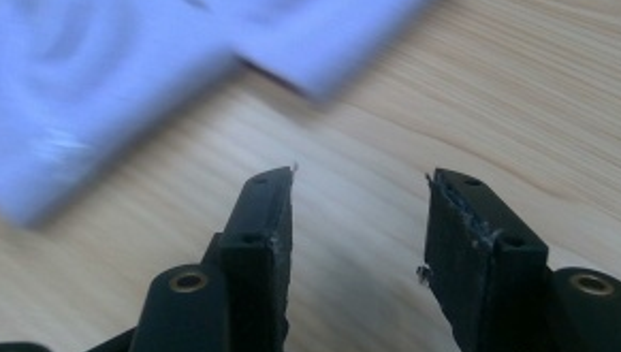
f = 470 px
What's the distance from my viewpoint to the packets seen at [131, 48], in mm? Return JSON.
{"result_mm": 161}
What is the distance between the camera and pixel [48, 165], in mm? Return JSON.
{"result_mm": 140}
What is the Euclidean distance between pixel [30, 71] and the packets seen at [131, 48], in mm? Return JSON.
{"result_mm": 34}
Which one is farther, camera-wise: pixel [112, 50] or pixel [308, 310]? Return JSON.
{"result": "pixel [112, 50]"}
Check whether pixel [385, 107] lies at a greater depth than pixel [255, 216]. Return JSON.
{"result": true}
Judge whether pixel [380, 154] lies more than 400 mm away from the camera. Return JSON.
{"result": false}
